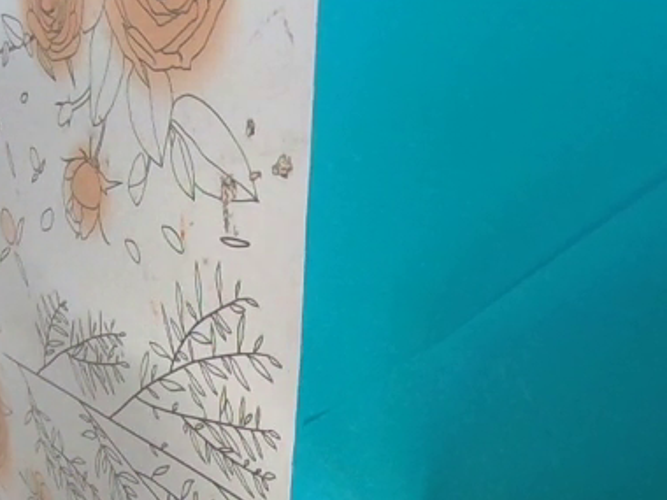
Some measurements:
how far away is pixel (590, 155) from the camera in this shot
66 millimeters
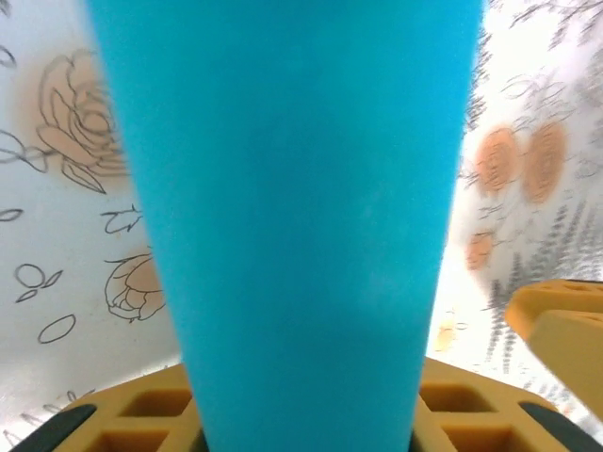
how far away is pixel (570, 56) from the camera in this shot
168 millimeters
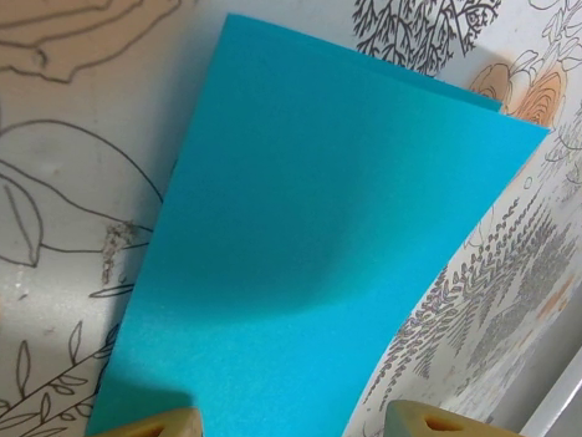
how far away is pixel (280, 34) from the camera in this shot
62 millimeters
